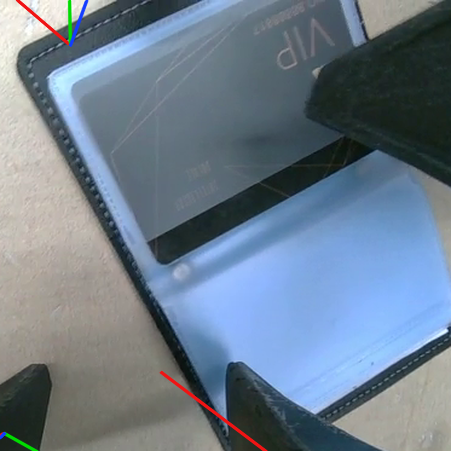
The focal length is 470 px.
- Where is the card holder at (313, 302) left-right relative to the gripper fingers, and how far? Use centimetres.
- 6.2 centimetres right
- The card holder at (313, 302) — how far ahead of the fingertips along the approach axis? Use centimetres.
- 2.8 centimetres
